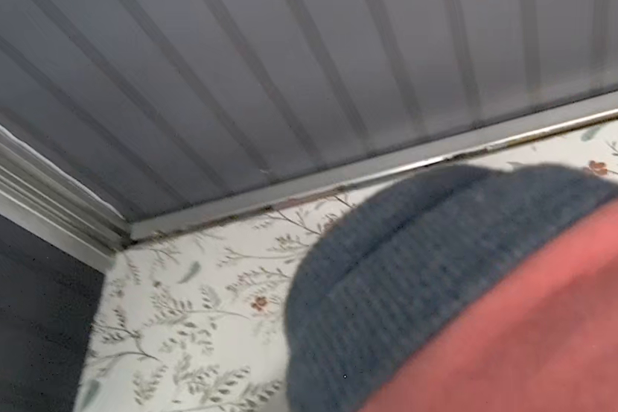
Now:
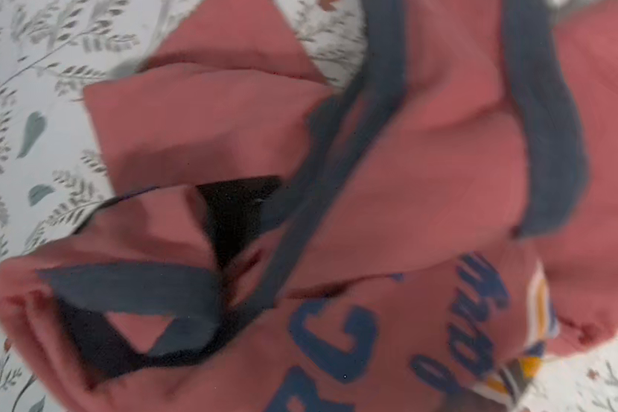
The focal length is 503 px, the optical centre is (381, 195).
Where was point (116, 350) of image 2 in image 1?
out of view
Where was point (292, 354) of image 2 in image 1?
out of view
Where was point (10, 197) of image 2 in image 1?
out of view
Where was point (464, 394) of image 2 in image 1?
out of view
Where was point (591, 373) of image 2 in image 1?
out of view
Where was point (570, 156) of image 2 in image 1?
out of view
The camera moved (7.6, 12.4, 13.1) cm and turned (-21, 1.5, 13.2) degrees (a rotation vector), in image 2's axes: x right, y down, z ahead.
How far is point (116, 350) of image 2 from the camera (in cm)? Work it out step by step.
Match in image 1: out of view, so can't triangulate
Depth by eye ≈ 18.5 cm
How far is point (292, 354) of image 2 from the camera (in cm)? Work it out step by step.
Match in image 1: out of view, so can't triangulate
Depth by eye ≈ 14.4 cm
